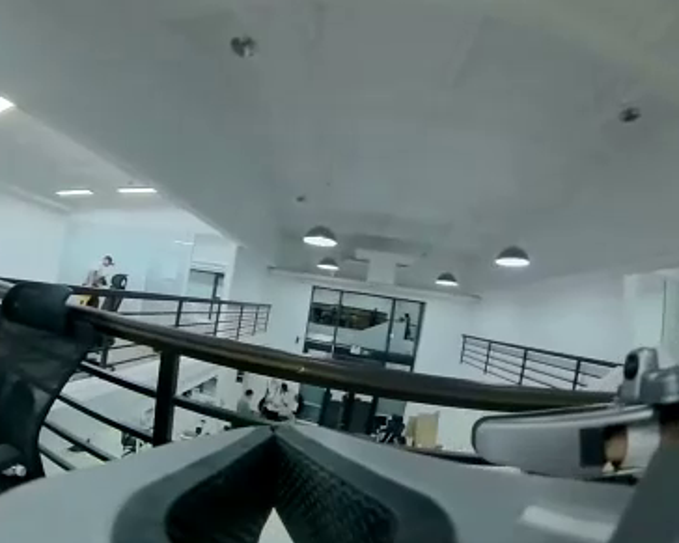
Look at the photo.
Depth-wise, of the point at (187, 146) and the point at (295, 157), the nearer is the point at (187, 146).
For the point at (58, 122) versus the point at (398, 308), the deeper object is the point at (398, 308).
Straight-line distance, the point at (295, 157) to the point at (310, 297): 5.1 m.
The actual distance between the point at (500, 167) and the point at (398, 308) is close to 5.5 m.
Measured from the camera, the point at (310, 297) is 8.6 m away.
The range from the camera to the point at (273, 135) is 3.7 m.
